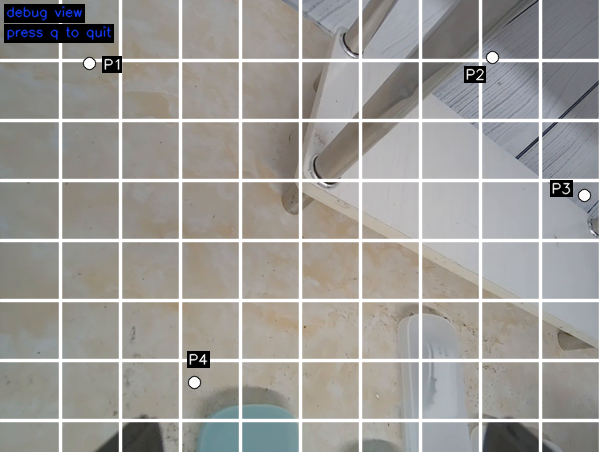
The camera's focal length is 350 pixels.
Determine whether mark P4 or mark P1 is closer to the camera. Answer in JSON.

{"answer": "mark P4"}

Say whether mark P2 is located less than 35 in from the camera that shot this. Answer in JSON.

{"answer": true}

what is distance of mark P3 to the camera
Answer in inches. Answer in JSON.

{"answer_in": 25.4}

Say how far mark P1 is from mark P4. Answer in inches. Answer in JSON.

{"answer_in": 10.1}

